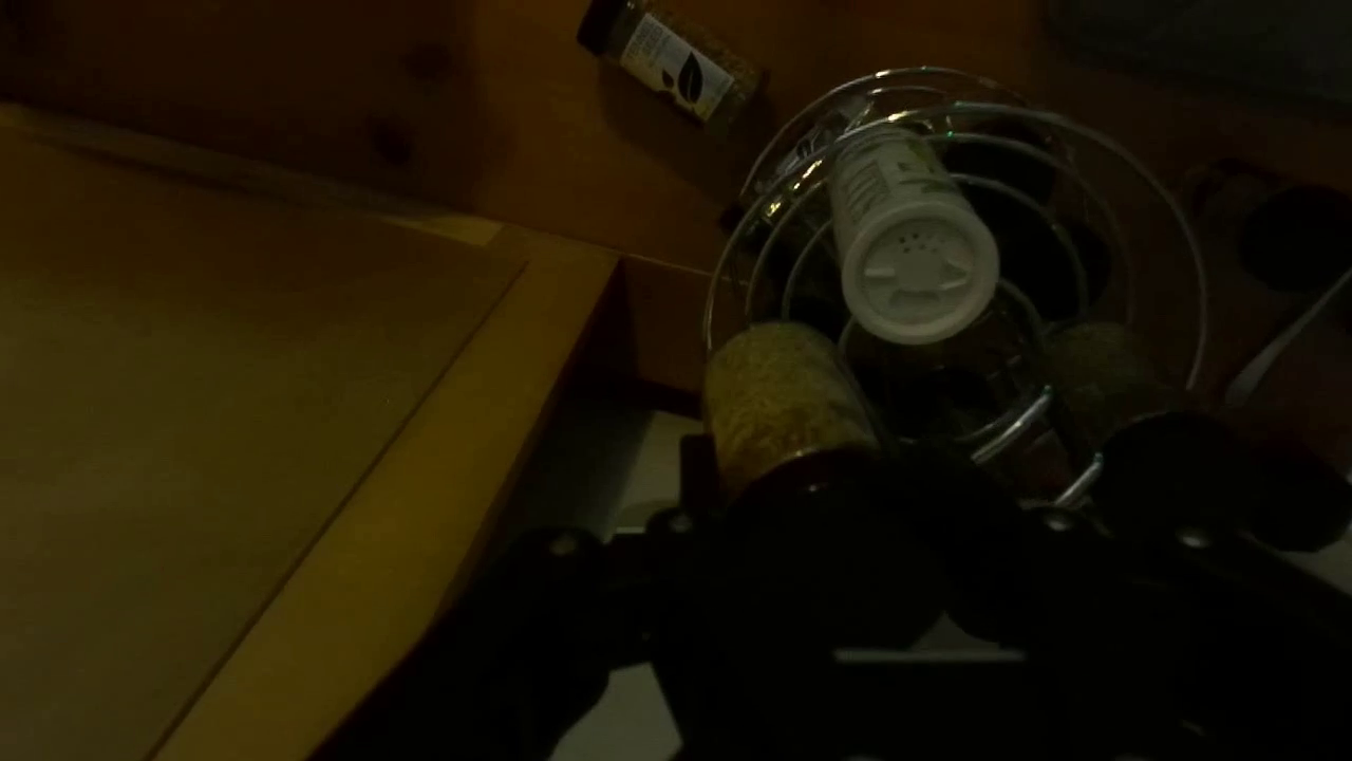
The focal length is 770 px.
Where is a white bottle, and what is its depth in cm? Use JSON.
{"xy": [917, 249], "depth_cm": 21.1}
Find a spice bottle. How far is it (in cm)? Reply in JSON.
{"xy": [673, 56], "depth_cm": 37.5}
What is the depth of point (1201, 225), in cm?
38.6
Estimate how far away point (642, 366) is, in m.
0.511
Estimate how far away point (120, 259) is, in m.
0.352
